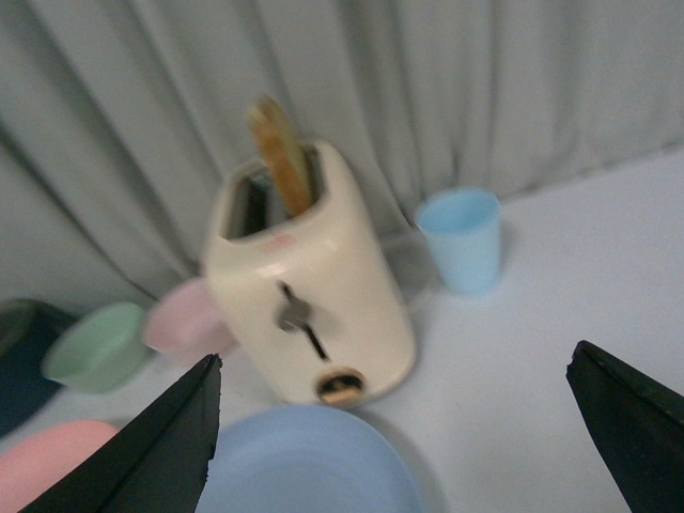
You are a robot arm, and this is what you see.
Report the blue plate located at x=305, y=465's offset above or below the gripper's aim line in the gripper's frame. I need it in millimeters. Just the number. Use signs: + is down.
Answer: 256
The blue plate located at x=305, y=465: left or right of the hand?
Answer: left
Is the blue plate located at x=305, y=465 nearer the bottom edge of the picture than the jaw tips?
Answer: yes
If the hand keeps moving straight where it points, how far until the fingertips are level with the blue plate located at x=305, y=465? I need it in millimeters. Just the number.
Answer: 146
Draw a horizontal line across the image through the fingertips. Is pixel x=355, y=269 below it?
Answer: no
